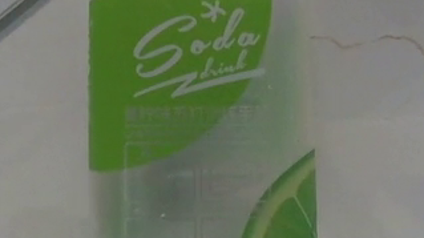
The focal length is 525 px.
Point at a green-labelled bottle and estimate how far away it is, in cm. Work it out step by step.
Pixel: (198, 145)
Edge pixels: (88, 112), (307, 112)
Apparent size = 307 - 88 = 219 px
True size ≈ 5.0 cm
Depth = focal length × true size / apparent size = 525 × 5.0 / 219 = 12.0 cm
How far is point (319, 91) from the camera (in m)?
0.174
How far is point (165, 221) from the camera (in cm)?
11.4
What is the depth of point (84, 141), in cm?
17.1
